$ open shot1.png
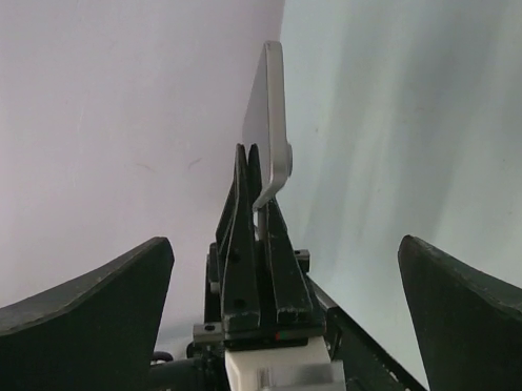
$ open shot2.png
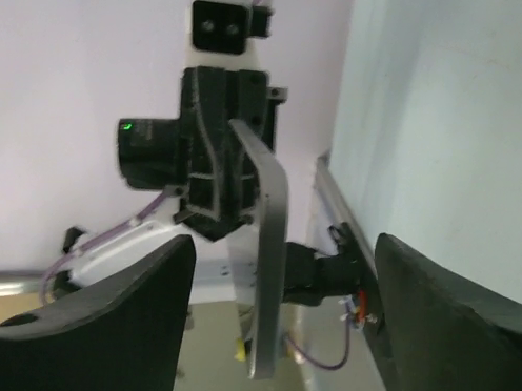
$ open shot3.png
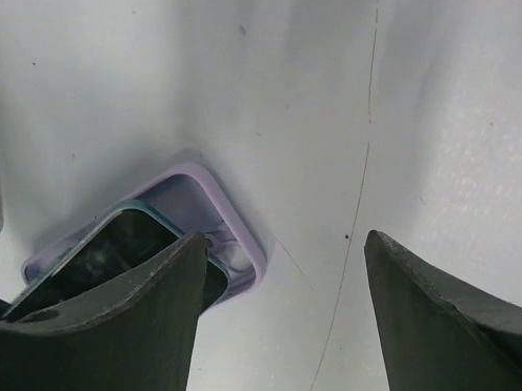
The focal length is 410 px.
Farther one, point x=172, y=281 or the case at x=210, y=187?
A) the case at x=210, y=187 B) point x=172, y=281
A)
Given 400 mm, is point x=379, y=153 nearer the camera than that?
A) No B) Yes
B)
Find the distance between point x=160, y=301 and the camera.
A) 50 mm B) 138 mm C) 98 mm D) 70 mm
C)
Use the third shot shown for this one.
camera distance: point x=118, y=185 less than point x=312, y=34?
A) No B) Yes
A)
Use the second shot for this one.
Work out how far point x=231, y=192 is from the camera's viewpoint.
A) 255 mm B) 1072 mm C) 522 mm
A)
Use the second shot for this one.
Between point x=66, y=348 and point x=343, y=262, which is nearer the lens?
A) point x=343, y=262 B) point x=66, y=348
B)
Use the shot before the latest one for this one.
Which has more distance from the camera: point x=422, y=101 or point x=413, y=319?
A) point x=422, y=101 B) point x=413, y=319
A)
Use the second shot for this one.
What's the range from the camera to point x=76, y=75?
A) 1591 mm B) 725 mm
B)
